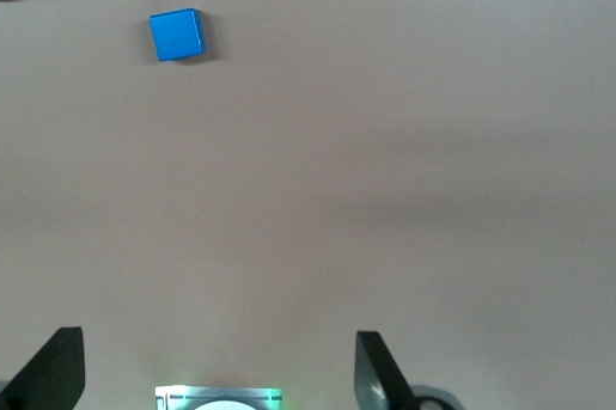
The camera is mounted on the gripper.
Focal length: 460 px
required jaw opening for the blue cube seen at (x=176, y=30) (inches):
2.1
the blue cube seen at (x=176, y=30) distance from lens (inches):
19.8
